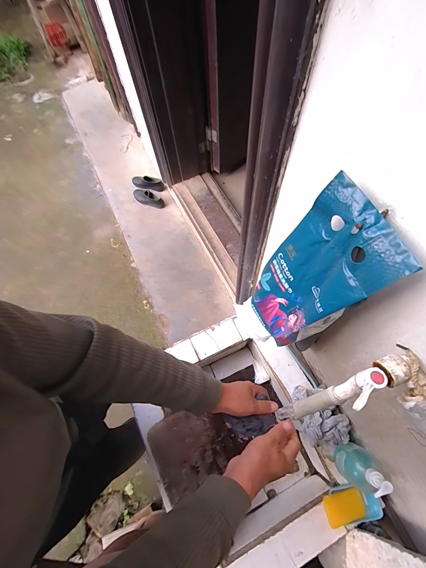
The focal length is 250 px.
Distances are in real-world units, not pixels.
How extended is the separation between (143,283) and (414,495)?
1.321 metres

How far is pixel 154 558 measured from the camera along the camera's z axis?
0.291 meters

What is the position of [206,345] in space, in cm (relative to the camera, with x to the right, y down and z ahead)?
(-1.9, 19.1, 76.0)

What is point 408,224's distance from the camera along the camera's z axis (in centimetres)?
27.3

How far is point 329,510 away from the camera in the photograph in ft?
1.889

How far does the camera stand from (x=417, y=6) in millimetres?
191

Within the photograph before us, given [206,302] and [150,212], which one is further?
[150,212]

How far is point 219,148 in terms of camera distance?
1.441m

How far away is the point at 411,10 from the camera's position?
19.5 centimetres

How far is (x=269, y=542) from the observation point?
23.01 inches

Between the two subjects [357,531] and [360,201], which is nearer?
[360,201]

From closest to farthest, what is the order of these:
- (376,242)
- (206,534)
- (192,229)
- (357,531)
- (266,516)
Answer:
(376,242) → (206,534) → (357,531) → (266,516) → (192,229)

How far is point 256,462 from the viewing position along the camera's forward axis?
37.0 centimetres

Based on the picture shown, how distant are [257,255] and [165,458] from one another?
58.5 centimetres

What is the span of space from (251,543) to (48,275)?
5.302 feet

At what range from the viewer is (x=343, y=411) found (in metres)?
0.637

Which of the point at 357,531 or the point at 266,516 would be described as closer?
the point at 357,531

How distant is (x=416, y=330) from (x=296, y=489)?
645 millimetres

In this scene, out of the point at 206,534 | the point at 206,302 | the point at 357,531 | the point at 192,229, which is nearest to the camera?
the point at 206,534

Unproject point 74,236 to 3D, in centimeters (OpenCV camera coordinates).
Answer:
(-90.6, -30.7, 160.3)

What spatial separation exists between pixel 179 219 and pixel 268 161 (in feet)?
4.017

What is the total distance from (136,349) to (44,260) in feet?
5.198

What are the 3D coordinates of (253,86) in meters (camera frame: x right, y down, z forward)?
(0.067, -0.324, 0.402)
